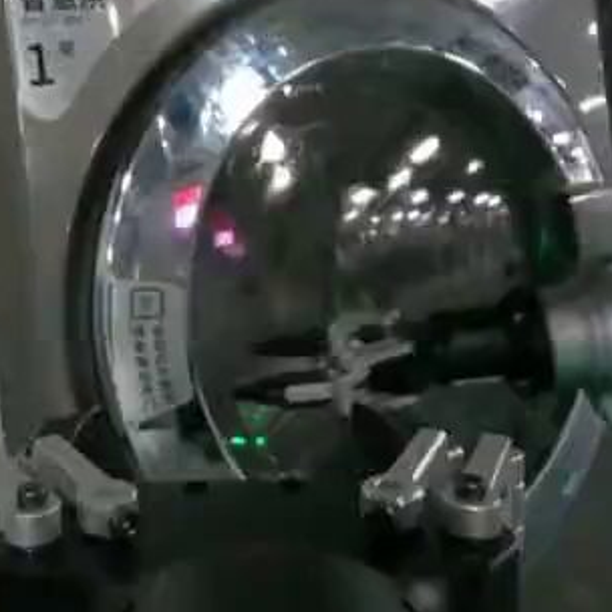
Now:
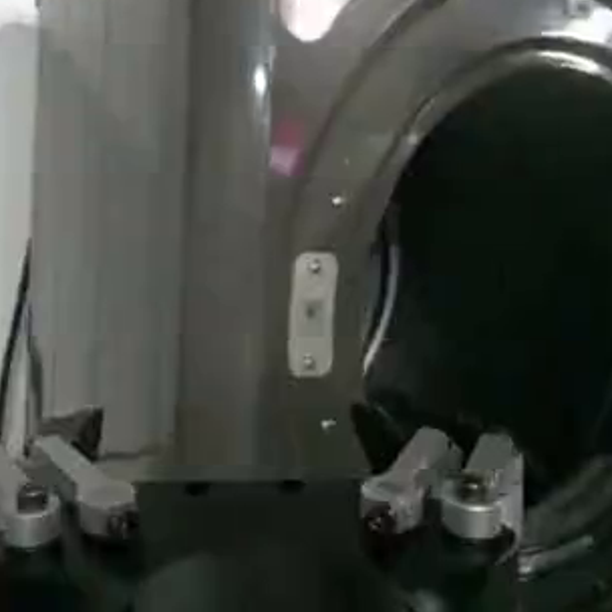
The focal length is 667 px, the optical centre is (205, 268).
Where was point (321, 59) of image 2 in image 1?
[70, 132]
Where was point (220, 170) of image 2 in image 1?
[2, 239]
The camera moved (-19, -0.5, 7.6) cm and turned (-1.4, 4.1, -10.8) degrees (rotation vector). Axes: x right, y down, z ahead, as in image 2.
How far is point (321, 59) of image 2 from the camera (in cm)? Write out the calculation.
Same point in image 1: (70, 132)
Lens distortion: small
Corrected for the turn = (70, 132) rotated by (1.4, -4.1, 10.8) degrees = (49, 85)
Parallax in x = 49 − 321 = -272 px
Pixels from centre = 49 − 205 = -156 px
Depth = (focal length × move right − pixels from centre × move ahead) / parallax = (667 × (-19) − (-156) × 7.6) / (-272) = (-12673 − (-1185.6)) / (-272) = -11487.4 / (-272) = 42.2 cm
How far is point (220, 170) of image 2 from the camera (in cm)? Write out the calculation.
Same point in image 1: (2, 239)
Lens distortion: small
Corrected for the turn = (2, 239) rotated by (1.4, -4.1, 10.8) degrees = (-41, 179)
Parallax in x = -41 − 220 = -261 px
Pixels from centre = -41 − 205 = -246 px
Depth = (focal length × move right − pixels from centre × move ahead) / parallax = (667 × (-19) − (-246) × 7.6) / (-261) = (-12673 − (-1869.6)) / (-261) = -10803.4 / (-261) = 41.4 cm
